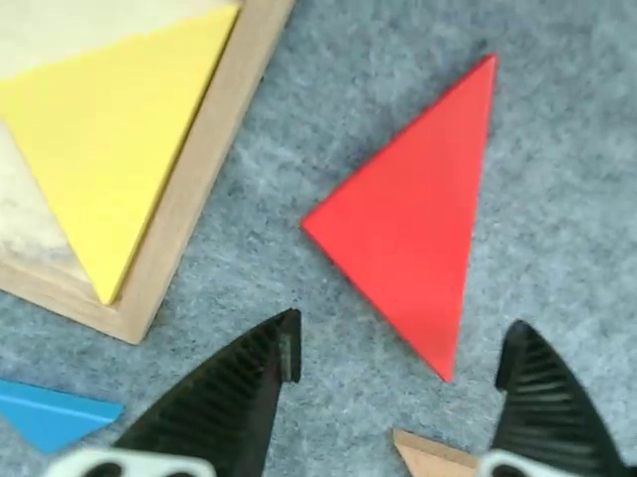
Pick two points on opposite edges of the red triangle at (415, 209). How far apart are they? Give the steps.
True span ~ 4.1 cm
Opposite edges: (328, 197), (473, 218)
Span in the image = sqrt((473 - 328)**2 + (218 - 197)**2) = 147 px
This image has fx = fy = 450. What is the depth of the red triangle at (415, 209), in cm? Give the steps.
Distance from the camera = focal length * true span / span in the image = 450 * 4.1 / 147 = 12.6 cm
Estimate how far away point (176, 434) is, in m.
0.081
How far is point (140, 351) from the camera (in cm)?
15.6
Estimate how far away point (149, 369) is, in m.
0.159
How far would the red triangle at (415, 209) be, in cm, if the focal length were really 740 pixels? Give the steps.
Distance from the camera = focal length * true span / span in the image = 740 * 4.1 / 147 = 20.6 cm
